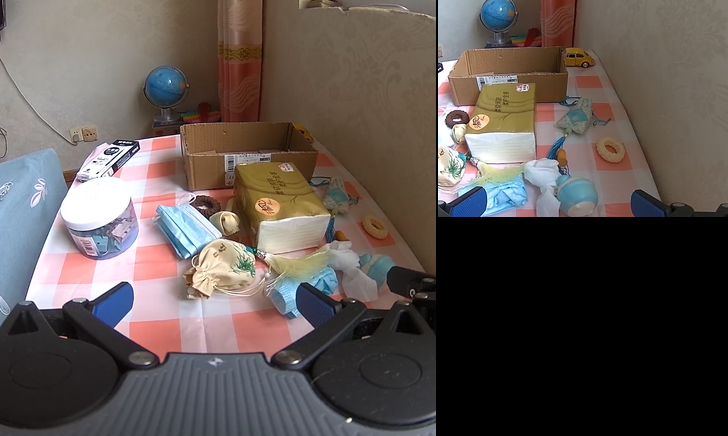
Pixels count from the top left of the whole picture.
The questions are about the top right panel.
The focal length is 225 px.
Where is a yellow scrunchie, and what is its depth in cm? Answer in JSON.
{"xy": [610, 148], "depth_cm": 34.6}
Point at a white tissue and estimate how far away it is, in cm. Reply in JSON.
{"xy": [543, 173], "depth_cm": 26.9}
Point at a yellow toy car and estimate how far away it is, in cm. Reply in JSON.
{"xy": [578, 58], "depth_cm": 54.1}
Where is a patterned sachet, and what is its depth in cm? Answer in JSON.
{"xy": [576, 120], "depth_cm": 36.1}
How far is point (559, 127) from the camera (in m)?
0.381
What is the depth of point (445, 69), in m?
0.546
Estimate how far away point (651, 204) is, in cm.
10.6
